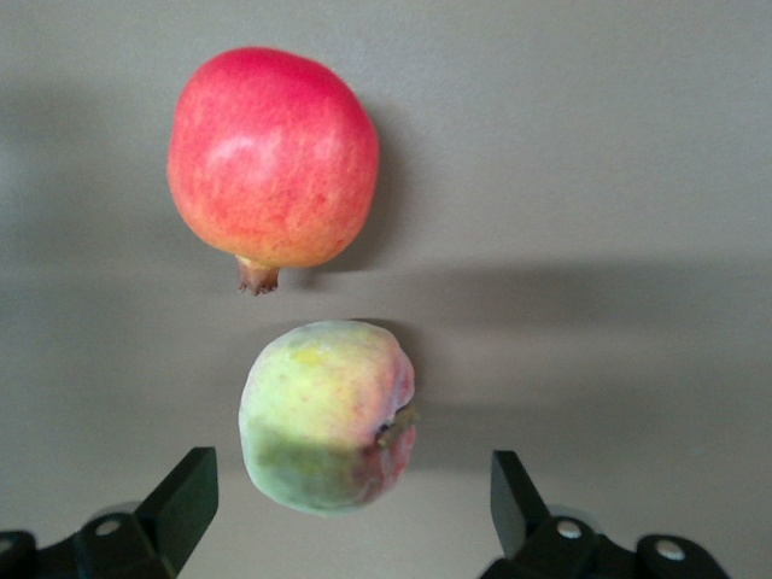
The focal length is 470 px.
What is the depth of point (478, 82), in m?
0.20
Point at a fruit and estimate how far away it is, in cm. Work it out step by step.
Position in the image: (272, 168)
Endpoints: (197, 70), (344, 248)
Apparent size = √((344 - 197)² + (248 - 70)²) = 231 px
Real size ≈ 7.4 cm
Depth = focal length · real size / apparent size = 470 · 7.4 / 231 = 15.1 cm
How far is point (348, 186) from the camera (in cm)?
15.3
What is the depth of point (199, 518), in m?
0.14
